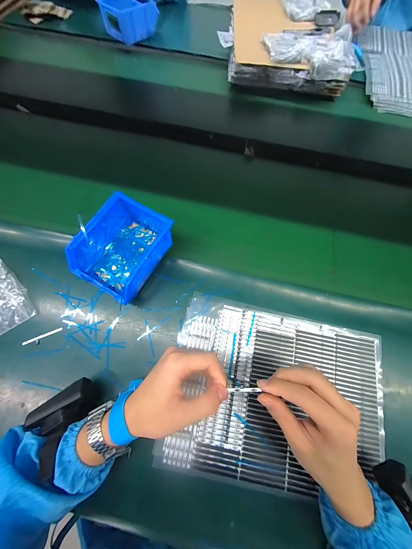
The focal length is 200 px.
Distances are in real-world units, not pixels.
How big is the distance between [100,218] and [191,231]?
157 millimetres

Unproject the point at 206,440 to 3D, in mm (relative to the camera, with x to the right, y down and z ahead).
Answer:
(0, 228, 271)

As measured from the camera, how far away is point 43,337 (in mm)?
311

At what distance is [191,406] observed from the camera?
0.202 metres

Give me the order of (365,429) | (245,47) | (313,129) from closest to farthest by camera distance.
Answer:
1. (365,429)
2. (245,47)
3. (313,129)

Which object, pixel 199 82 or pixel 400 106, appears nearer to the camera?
pixel 400 106

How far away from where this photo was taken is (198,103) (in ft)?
1.981

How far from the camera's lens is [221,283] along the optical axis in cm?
34.5

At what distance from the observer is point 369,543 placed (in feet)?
0.624

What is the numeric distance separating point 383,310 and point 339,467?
0.817 ft

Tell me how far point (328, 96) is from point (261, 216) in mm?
430

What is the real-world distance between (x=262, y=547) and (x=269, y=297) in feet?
1.037

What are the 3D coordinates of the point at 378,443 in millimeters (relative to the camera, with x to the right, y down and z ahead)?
(240, 234, 273)

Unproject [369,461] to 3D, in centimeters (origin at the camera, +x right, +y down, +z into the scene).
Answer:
(22.0, 25.3, 26.6)

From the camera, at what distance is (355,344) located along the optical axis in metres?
0.311

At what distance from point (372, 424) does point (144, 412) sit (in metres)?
0.317

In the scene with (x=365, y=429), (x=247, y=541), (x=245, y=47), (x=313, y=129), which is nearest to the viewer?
(x=247, y=541)

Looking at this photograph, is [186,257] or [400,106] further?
[400,106]

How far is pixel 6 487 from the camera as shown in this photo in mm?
186

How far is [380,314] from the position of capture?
32.4 centimetres

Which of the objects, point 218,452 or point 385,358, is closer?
point 218,452

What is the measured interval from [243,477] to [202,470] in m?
0.055

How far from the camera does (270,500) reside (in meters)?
0.261
